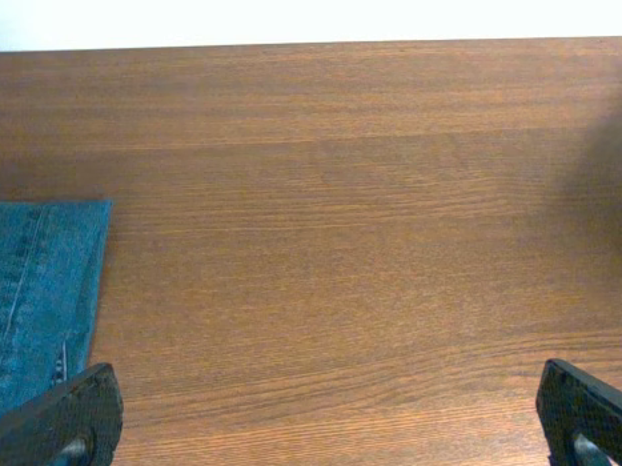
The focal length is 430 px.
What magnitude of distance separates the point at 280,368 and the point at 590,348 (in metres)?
0.286

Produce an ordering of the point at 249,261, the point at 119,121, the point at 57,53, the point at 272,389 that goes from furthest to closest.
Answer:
the point at 57,53 > the point at 119,121 > the point at 249,261 > the point at 272,389

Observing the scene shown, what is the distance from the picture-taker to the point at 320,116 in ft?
1.596

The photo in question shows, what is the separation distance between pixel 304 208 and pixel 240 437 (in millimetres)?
215

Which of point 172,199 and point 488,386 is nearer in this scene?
point 488,386

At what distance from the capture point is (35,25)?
19.13 inches

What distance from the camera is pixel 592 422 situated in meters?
0.074

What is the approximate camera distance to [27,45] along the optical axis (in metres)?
0.507

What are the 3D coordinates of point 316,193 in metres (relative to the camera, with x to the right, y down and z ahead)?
(0.006, -0.040, 0.445)

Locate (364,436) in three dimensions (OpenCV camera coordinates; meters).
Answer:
(0.044, 0.167, 0.352)

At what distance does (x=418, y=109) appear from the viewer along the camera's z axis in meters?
0.495

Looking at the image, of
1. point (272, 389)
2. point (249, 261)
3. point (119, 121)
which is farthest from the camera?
point (119, 121)

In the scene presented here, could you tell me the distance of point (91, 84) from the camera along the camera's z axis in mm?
494

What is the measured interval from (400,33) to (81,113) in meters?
0.382

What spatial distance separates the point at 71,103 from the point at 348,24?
0.327 metres

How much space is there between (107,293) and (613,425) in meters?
0.402

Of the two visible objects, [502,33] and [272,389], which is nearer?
[272,389]

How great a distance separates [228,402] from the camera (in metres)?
0.360

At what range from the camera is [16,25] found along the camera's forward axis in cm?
48.4

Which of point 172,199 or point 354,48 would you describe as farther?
point 354,48

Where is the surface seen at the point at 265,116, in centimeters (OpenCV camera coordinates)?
(-5.0, -12.9, 48.4)

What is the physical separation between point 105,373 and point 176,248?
1.098 ft

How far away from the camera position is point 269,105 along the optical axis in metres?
0.490
